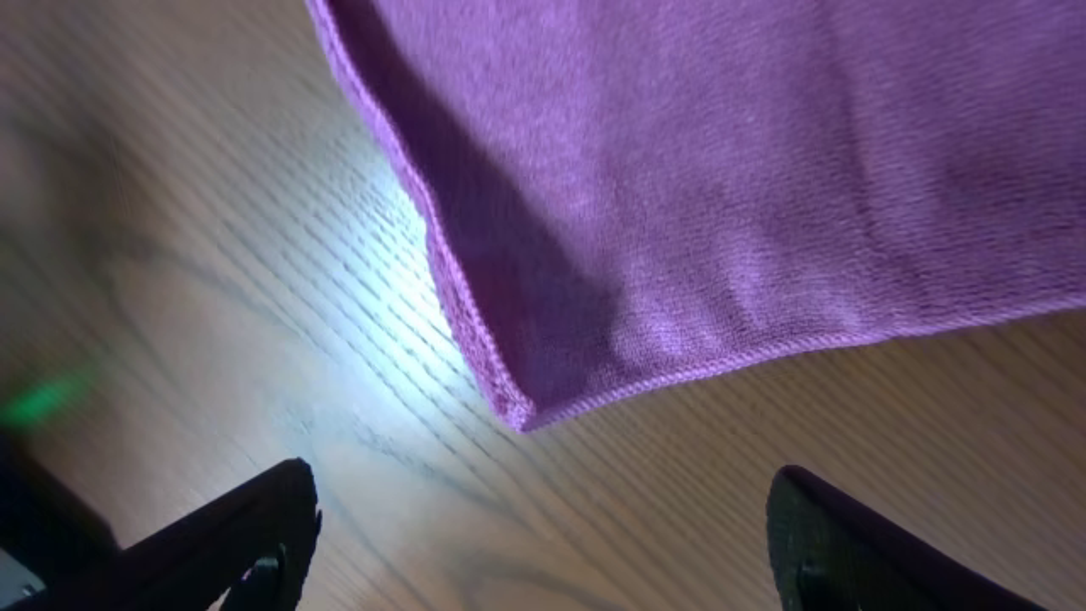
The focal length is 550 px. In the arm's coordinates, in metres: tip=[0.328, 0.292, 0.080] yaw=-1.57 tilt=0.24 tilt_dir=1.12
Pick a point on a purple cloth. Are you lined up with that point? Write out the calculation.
Purple cloth: pixel (733, 184)
Going straight down, the gripper lands at: (599, 329)
Gap right in the picture: about 0.036 m
Gap up in the picture: about 0.046 m
Picture right, in the arm's axes = (cos(yaw), sin(yaw)) = (cos(-1.57), sin(-1.57)) = (0.001, -1.000)
Picture up, in the arm's axes = (-sin(yaw), cos(yaw)) = (1.000, 0.001)
Move = gap right * picture right + gap up * picture up = 0.036 * (0.001, -1.000) + 0.046 * (1.000, 0.001) = (0.046, -0.036) m
Goal = tip + move = (0.328, 0.292) + (0.046, -0.036) = (0.374, 0.256) m
Length of the move = sqrt(0.046^2 + (-0.036)^2) = 0.058 m
Lined up (within 0.02 m)? 0.058 >= 0.02, so no
